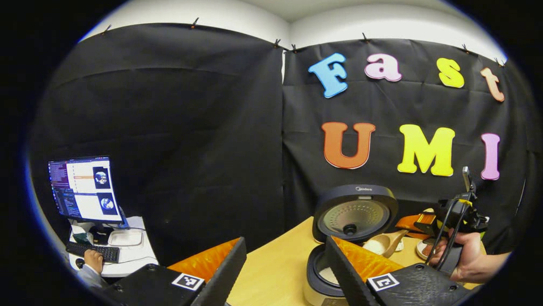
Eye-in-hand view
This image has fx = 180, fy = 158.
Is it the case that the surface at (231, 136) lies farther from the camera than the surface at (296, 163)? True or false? False.
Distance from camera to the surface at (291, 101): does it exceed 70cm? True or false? True.
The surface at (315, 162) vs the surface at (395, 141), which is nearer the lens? The surface at (395, 141).
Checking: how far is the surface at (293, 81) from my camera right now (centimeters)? 109.3cm.
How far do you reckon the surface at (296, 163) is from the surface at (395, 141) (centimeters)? 62.6cm.
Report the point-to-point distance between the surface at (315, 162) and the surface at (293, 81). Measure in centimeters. 64.1cm.
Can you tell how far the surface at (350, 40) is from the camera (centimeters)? 82.3cm.
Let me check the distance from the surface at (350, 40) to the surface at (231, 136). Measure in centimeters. 104.3cm.
